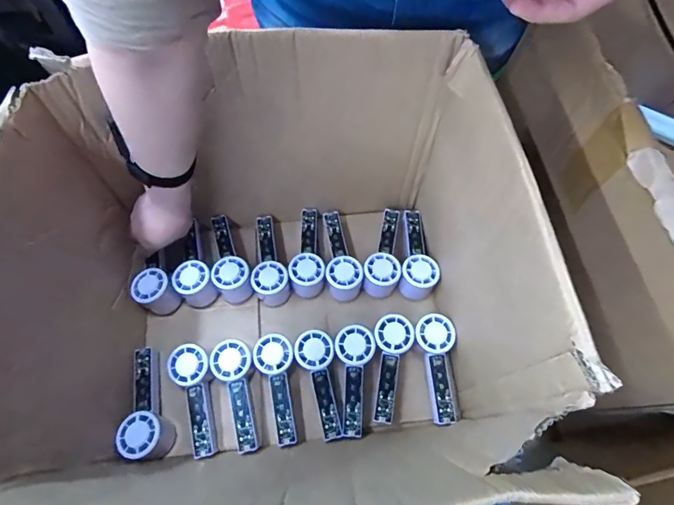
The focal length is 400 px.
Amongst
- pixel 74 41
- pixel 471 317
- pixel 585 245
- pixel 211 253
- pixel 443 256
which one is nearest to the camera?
pixel 585 245

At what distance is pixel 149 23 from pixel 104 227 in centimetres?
37.3

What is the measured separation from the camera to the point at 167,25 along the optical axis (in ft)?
0.916

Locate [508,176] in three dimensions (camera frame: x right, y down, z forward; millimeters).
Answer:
(168, -74, 398)

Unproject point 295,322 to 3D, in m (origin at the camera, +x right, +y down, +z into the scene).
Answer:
(-0.068, 0.116, 0.655)

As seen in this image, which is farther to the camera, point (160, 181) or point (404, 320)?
point (404, 320)

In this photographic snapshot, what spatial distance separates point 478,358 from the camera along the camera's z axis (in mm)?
526

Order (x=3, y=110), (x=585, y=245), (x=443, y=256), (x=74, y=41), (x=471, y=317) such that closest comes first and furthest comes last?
(x=3, y=110)
(x=585, y=245)
(x=471, y=317)
(x=443, y=256)
(x=74, y=41)

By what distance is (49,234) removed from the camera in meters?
0.446

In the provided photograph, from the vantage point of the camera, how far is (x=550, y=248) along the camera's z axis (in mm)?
332

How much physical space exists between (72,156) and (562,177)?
59.4 cm

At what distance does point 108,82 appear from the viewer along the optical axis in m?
0.339

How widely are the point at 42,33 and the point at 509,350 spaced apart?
191.3 centimetres

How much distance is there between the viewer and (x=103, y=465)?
488mm

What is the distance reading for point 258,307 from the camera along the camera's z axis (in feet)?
2.179

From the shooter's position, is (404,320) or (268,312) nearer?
(404,320)

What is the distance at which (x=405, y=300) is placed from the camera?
67.5 cm

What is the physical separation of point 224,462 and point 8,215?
0.394 meters

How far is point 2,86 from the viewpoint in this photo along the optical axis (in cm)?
140.6

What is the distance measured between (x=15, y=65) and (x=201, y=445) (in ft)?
5.268

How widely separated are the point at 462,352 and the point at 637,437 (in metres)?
0.248

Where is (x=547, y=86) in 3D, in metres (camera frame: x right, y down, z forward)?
(0.269, -0.213, 0.522)

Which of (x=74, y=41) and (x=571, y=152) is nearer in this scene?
(x=571, y=152)
